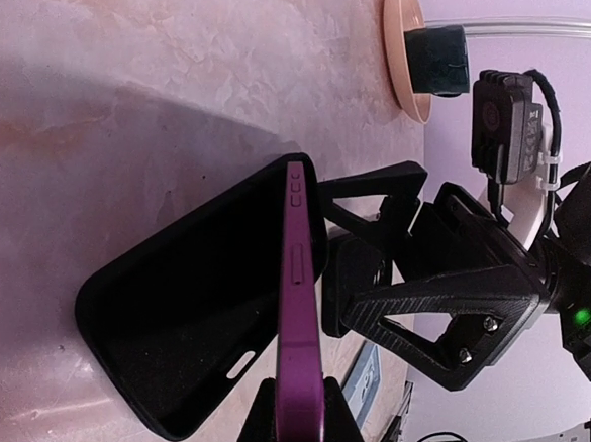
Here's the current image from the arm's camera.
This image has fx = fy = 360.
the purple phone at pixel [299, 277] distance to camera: 9 cm
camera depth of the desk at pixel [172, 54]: 12 cm
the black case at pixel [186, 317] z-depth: 13 cm
